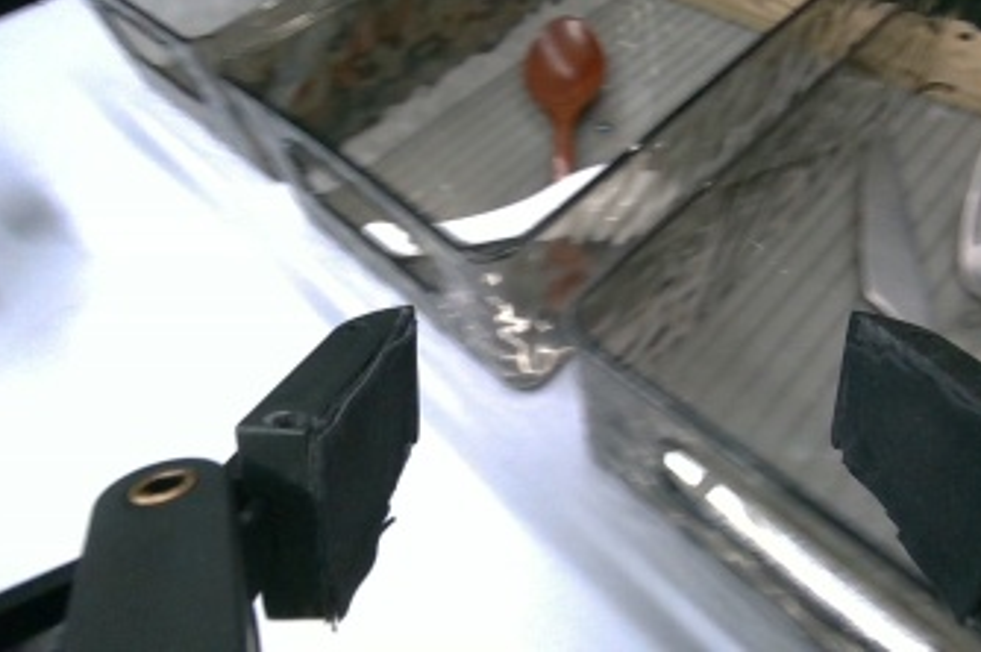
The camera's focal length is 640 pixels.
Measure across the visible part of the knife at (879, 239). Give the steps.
True size ≈ 2.2 cm
Endpoints: (861, 244), (912, 231)
Apparent size = √((912 - 861)² + (244 - 231)²) = 53 px
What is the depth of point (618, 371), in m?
0.144
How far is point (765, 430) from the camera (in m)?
0.212
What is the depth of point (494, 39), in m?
0.338
